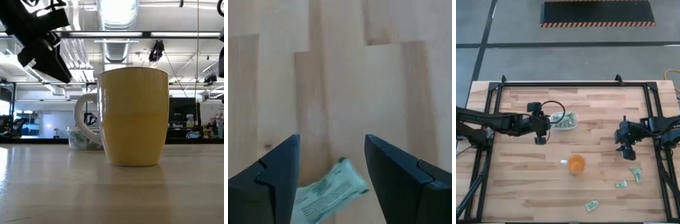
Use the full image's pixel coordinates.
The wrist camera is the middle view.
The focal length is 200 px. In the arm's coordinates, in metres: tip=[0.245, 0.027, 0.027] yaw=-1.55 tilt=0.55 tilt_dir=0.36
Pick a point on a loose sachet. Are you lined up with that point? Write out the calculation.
Loose sachet: pixel (325, 193)
Going straight down, the gripper lands at: (342, 144)
Gap right in the picture ≈ -0.012 m
Gap up in the picture ≈ -0.034 m
Picture right, in the arm's axes = (cos(yaw), sin(yaw)) = (cos(-1.55), sin(-1.55)) = (0.021, -1.000)
Picture up, in the arm's axes = (-sin(yaw), cos(yaw)) = (1.000, 0.021)
Move = gap right × picture right + gap up × picture up = -0.012 × (0.021, -1.000) + (-0.034) × (1.000, 0.021) = (-0.034, 0.011) m
Goal = tip + move = (0.245, 0.027) + (-0.034, 0.011) = (0.211, 0.038) m
Length of the move = √((-0.034)² + 0.011²) = 0.036 m
Lined up (within 0.02 m)? 0.036 ≥ 0.02, so no
